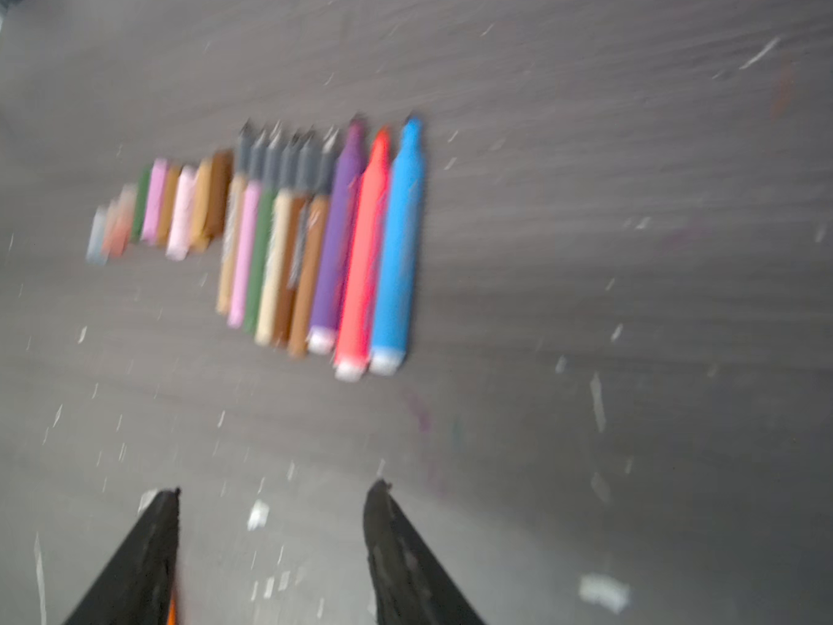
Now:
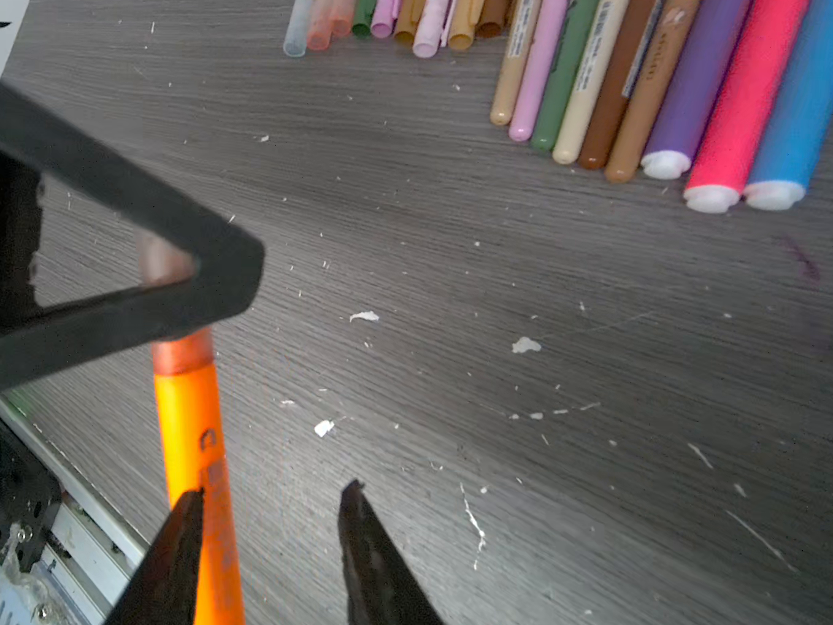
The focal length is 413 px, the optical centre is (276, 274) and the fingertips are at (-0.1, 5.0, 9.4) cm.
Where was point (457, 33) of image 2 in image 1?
[193, 241]
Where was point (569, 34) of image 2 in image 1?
[258, 237]
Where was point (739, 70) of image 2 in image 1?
[353, 262]
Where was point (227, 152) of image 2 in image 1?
[57, 353]
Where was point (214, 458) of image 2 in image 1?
out of view
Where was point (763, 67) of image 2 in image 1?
[366, 259]
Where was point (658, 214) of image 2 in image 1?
[326, 382]
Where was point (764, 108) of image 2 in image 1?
[370, 292]
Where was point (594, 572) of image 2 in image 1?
out of view
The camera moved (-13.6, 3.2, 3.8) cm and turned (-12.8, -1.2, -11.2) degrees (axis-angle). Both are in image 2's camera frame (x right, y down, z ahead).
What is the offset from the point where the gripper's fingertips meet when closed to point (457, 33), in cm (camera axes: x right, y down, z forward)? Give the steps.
Same point in image 1: (193, 241)
Lens distortion: small
Without the rotation = (193, 241) rotated by (12.8, 1.2, 11.2) degrees = (216, 130)
Disparity in x = 216 - 457 = -241 px
Pixels from centre = 216 - 276 = -60 px
Depth = (focal length × move right - pixels from centre × move ahead) / disparity = (413 × (-13.6) - (-60) × 3.8) / (-241) = (-5616.8 - (-228)) / (-241) = -5388.8 / (-241) = 22.4 cm
Right of the camera ≈ 9.9 cm
Down from the camera ≈ -12.3 cm
From the fingertips = (right, down, depth) - fingertips = (9.9, -12.3, 22.4) - (-0.1, 5.0, 9.4) = (10.0, -17.3, 13.0) cm
Would the fingertips close on that exact spot? no
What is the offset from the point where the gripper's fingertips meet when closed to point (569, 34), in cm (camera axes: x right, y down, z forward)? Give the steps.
Same point in image 1: (258, 237)
Lens distortion: small
Without the rotation = (258, 237) rotated by (12.8, 1.2, 11.2) degrees = (283, 139)
Disparity in x = 283 - 569 = -286 px
Pixels from centre = 283 - 276 = 7 px
Depth = (focal length × move right - pixels from centre × move ahead) / disparity = (413 × (-13.6) - 7 × 3.8) / (-286) = (-5616.8 - 26.6) / (-286) = -5643.4 / (-286) = 19.7 cm
Right of the camera ≈ 14.0 cm
Down from the camera ≈ -10.8 cm
From the fingertips = (right, down, depth) - fingertips = (14.0, -10.8, 19.7) - (-0.1, 5.0, 9.4) = (14.1, -15.8, 10.3) cm
Would the fingertips close on that exact spot? no
